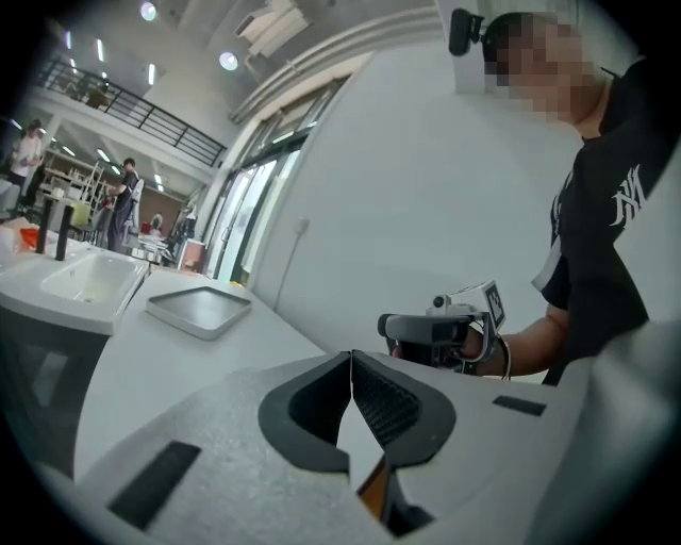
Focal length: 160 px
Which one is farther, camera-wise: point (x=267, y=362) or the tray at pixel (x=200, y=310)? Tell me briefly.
The tray at pixel (x=200, y=310) is deeper.
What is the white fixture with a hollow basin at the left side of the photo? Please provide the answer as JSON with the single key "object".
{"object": "sink"}
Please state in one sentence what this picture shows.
The picture shows a wide-angle view from a gripper over a white counter in a bright indoor workspace, with a person in a black top holding a device at the right.
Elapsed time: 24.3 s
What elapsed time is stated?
24.3 seconds
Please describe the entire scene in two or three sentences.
Dark gripper jaws occupy the foreground, in front of a pale counter next to a white wall. A person wearing a black shirt with a white emblem stands at the right holding a handheld device, and the person's face is pixelated. In the background at the left, other people are present in a large room with ceiling lights and an upper level behind a railing.
